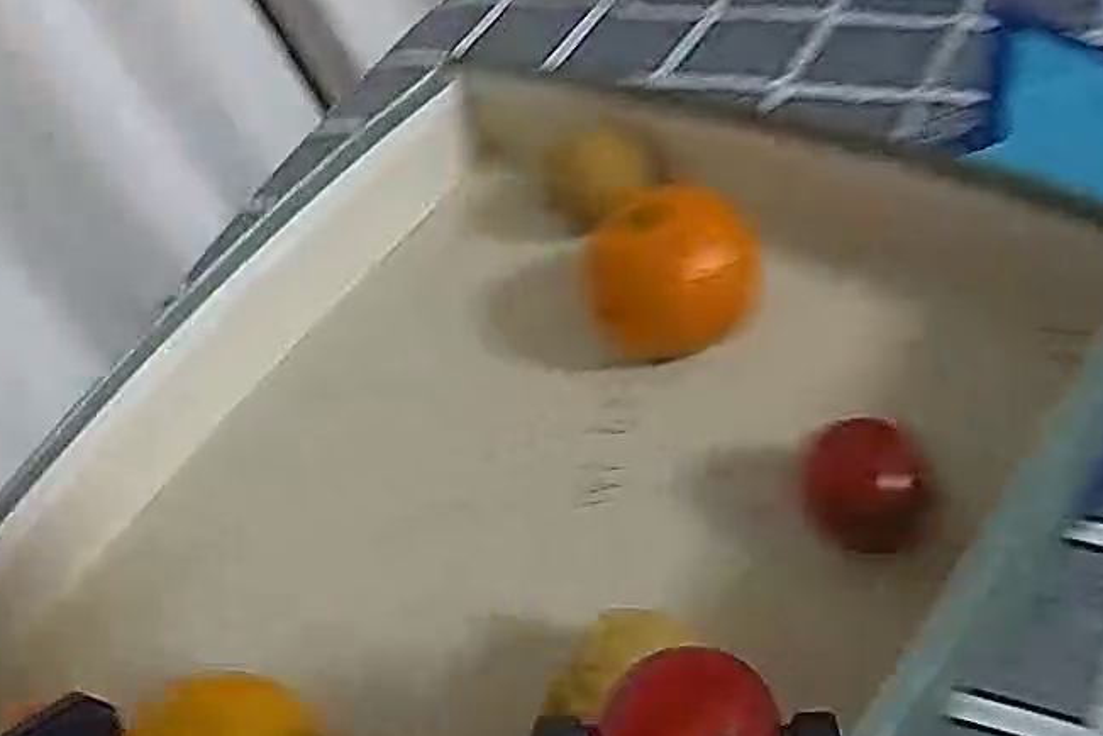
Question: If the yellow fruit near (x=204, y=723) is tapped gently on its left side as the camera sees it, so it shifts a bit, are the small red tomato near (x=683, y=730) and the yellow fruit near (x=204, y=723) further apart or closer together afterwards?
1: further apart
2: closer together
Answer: 2

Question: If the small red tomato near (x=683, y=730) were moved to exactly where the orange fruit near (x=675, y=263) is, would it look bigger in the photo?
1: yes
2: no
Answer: 2

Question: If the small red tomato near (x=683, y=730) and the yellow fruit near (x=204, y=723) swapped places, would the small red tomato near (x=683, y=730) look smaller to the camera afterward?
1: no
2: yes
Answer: 2

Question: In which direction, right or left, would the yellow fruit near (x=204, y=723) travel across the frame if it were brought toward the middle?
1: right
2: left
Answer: 1

